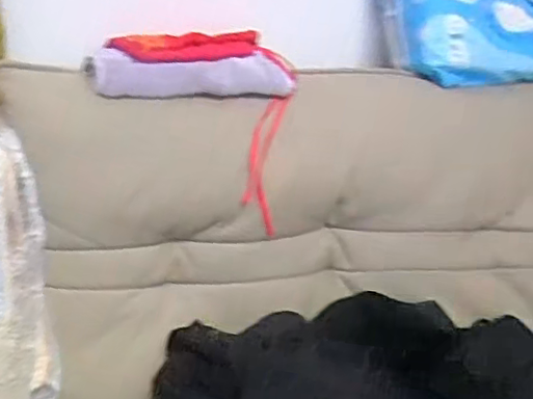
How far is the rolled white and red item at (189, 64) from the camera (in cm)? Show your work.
Edges: (83, 68), (288, 66)
Actual size ≈ 31.7 cm
Size in pixels = sqrt((288 - 83)^2 + (68 - 66)^2) = 205 px
Focal length ≈ 630 px
Depth = focal length * actual size / size in pixels = 630 * 31.7 / 205 = 97.4 cm
